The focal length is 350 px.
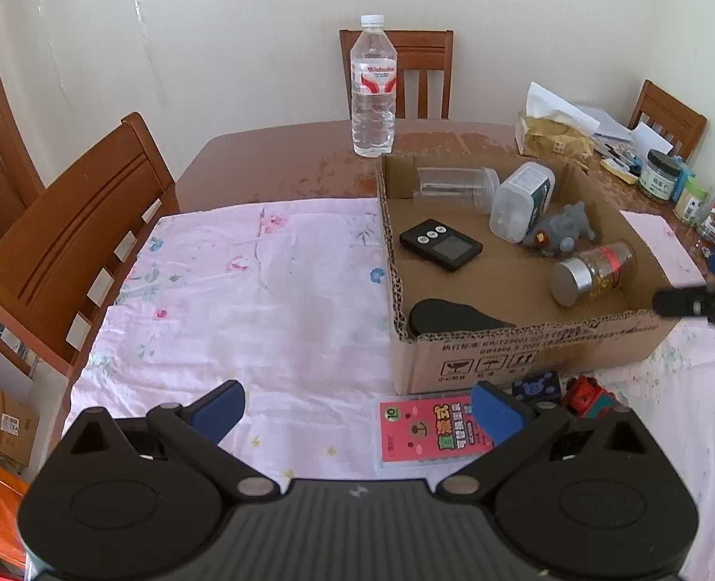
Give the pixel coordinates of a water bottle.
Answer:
(373, 87)

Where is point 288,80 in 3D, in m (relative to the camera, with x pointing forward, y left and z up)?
(1.082, 0.249, 0.763)

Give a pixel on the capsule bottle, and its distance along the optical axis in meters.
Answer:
(591, 273), 0.246 meters

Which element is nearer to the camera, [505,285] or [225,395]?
[225,395]

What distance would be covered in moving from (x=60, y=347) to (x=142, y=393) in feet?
0.612

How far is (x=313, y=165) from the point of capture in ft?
1.631

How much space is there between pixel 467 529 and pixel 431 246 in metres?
0.289

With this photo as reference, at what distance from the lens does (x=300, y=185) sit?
46.0 cm

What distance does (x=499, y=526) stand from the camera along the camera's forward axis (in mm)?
45

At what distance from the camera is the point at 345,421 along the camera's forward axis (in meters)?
0.236

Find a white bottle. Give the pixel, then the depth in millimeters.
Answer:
(521, 201), 304 millimeters

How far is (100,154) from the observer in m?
0.388

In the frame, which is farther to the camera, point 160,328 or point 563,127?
point 563,127

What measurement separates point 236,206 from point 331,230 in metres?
0.141

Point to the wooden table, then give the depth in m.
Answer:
(277,160), 0.517 m

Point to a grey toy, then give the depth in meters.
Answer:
(560, 230), 0.285 meters

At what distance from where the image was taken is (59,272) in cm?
32.6

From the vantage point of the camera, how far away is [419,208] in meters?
0.381

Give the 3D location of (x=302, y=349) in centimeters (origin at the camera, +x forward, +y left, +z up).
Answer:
(27.7, 4.5, -4.7)

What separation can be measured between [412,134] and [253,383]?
499 millimetres

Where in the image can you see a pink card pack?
(428, 434)

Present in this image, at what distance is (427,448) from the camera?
213 mm

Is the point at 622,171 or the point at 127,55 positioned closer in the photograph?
the point at 622,171
